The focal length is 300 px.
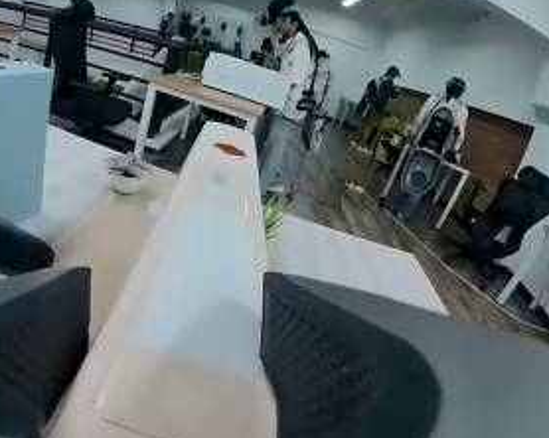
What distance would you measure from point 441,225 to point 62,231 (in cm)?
383.6

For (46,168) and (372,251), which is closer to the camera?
(46,168)

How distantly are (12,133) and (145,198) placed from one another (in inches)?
11.95

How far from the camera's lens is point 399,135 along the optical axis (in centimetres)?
470.1

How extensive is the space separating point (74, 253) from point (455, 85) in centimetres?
334.3

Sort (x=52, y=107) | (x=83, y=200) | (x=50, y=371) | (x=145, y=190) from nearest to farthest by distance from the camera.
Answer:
(x=50, y=371) < (x=83, y=200) < (x=145, y=190) < (x=52, y=107)

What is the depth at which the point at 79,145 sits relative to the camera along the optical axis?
0.602 metres

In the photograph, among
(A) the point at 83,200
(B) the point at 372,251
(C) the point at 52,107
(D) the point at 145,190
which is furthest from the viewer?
(C) the point at 52,107

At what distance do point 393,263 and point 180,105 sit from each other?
122.58 inches

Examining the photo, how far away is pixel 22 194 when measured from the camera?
331 millimetres

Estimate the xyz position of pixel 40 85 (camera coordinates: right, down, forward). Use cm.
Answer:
(-29.2, -15.7, 27.2)

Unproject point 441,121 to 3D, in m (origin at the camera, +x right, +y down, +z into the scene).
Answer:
(1.623, -0.820, 2.742)

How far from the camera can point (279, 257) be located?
0.588 meters

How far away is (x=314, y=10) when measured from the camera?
4524mm

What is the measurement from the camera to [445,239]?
3.240 meters

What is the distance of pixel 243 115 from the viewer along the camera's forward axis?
1.731 meters

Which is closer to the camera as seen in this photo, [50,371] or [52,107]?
[50,371]

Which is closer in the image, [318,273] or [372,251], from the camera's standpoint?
[318,273]

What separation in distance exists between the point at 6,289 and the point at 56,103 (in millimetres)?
2034

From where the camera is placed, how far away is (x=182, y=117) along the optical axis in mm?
3120

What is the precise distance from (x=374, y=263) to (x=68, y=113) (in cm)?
187.0

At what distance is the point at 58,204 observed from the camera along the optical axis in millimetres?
423

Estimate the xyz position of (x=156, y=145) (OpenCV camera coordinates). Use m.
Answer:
(-0.987, -0.609, 2.356)
